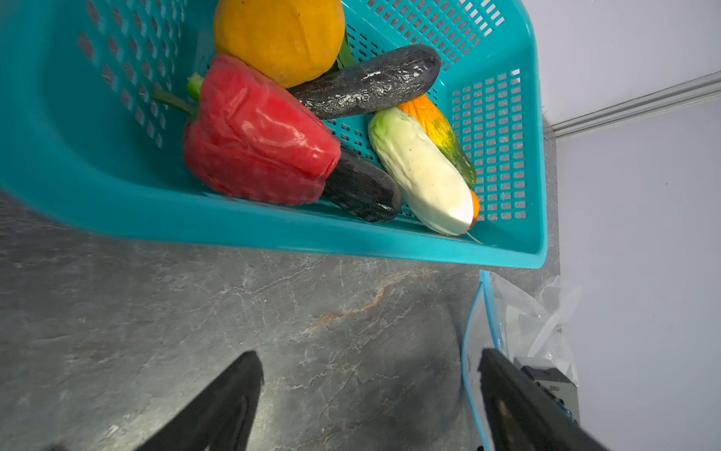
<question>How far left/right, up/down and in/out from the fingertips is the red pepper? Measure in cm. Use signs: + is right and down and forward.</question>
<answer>(-4.7, -6.9, 5.4)</answer>
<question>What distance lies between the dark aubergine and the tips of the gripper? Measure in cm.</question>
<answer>18.8</answer>
